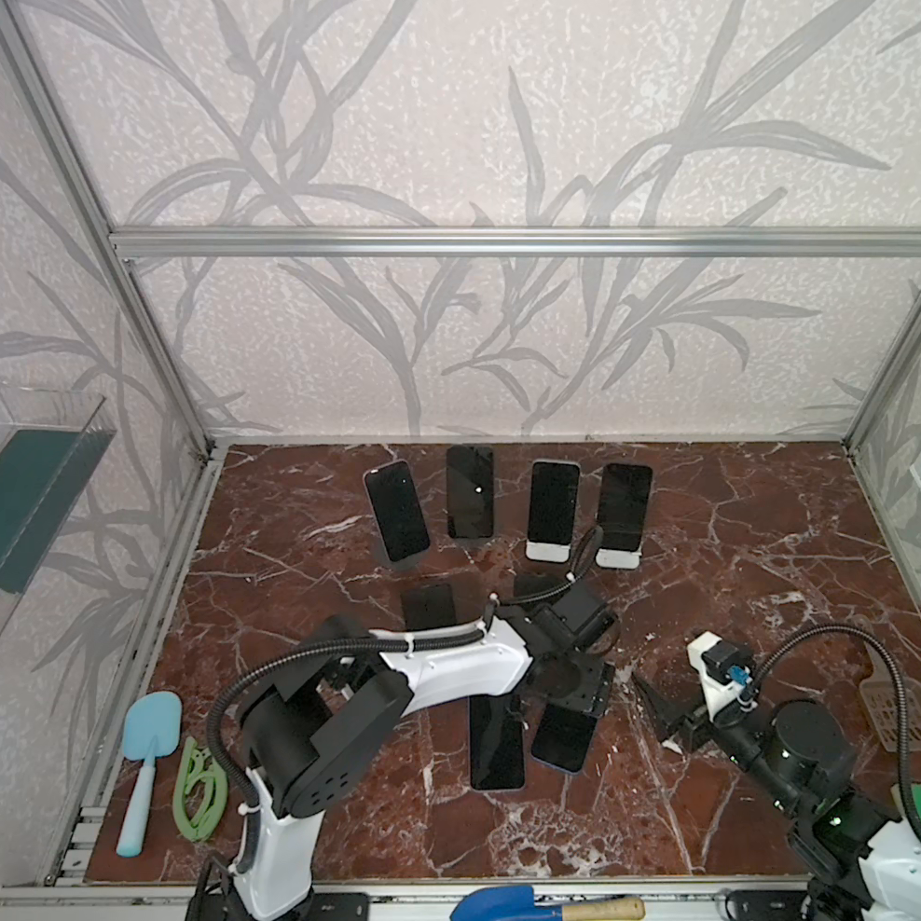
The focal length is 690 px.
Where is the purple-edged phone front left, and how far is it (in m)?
(498, 758), 0.872 m
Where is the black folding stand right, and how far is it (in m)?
(552, 585), 0.759 m
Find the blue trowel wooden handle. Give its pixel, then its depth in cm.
(510, 918), 76.3 cm
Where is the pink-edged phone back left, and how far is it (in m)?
(401, 523), 1.021 m
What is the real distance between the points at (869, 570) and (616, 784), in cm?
54.1
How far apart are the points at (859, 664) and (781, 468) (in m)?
0.38
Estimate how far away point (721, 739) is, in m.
0.72
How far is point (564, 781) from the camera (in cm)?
86.7
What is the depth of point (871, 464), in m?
1.27
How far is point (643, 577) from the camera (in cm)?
106.6
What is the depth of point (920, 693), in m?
0.93
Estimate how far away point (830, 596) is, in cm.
104.7
